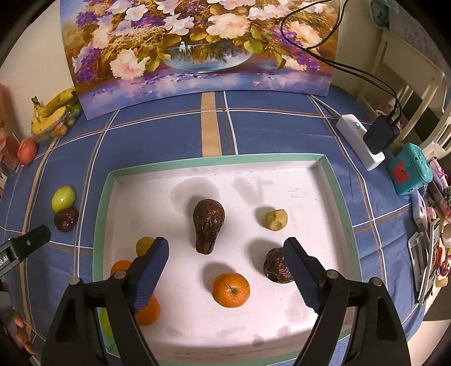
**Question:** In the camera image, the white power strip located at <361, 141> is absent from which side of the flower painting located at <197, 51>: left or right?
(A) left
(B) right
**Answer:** (A) left

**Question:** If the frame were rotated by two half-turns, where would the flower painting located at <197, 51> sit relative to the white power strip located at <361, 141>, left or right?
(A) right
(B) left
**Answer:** (B) left

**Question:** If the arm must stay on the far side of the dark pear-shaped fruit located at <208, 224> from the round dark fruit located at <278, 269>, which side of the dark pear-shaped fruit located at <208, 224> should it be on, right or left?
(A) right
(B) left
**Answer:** (B) left

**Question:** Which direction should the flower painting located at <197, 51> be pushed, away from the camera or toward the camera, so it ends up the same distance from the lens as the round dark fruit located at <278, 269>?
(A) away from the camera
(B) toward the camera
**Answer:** (B) toward the camera

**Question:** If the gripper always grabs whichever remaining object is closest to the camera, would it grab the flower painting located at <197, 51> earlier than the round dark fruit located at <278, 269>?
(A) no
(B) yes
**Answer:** (A) no

